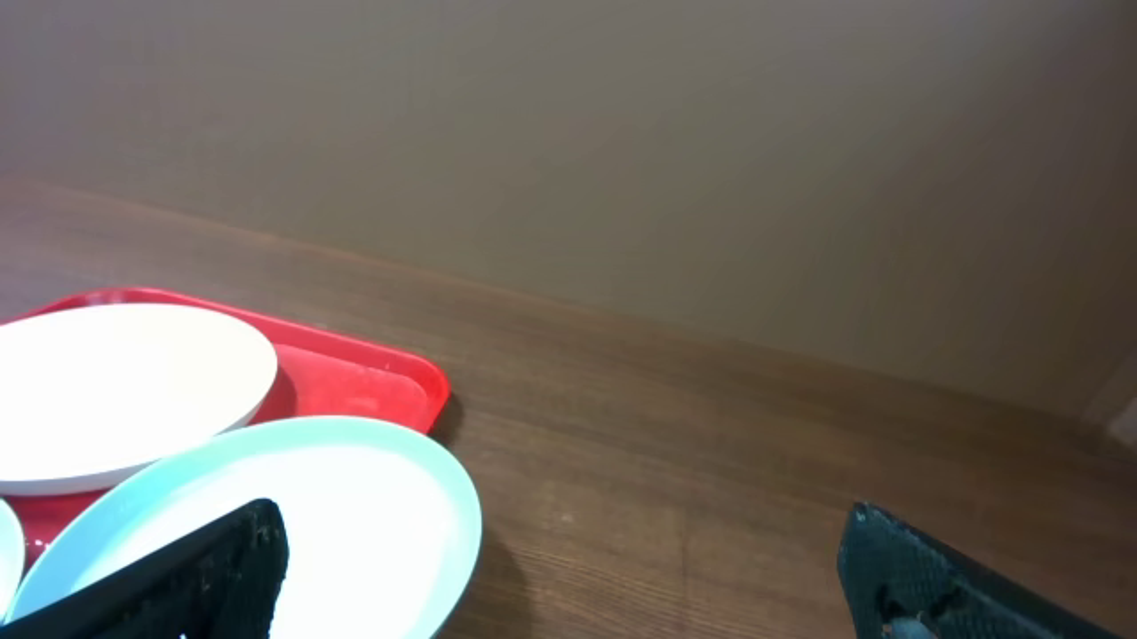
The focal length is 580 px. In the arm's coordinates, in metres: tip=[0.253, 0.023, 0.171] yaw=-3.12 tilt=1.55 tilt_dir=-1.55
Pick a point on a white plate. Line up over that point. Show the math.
White plate: at (132, 378)
Spot straight below the gripper: below the image
Gap right in the image ≈ -0.250 m
Gap up in the image ≈ 0.239 m
Image right, in the arm's axes = (cos(yaw), sin(yaw)) = (cos(-3.12), sin(-3.12)) = (-1.000, -0.022)
Image up, in the arm's axes = (-sin(yaw), cos(yaw)) = (0.022, -1.000)
Move = gap right * image right + gap up * image up = -0.250 * (-1.000, -0.022) + 0.239 * (0.022, -1.000) = (0.255, -0.233) m
New position = tip + move = (0.253, 0.023) + (0.255, -0.233) = (0.508, -0.210) m
Distance to move = sqrt(0.255^2 + (-0.233)^2) = 0.345 m
Lined up before the move (within 0.02 m)? 0.345 >= 0.02, so no
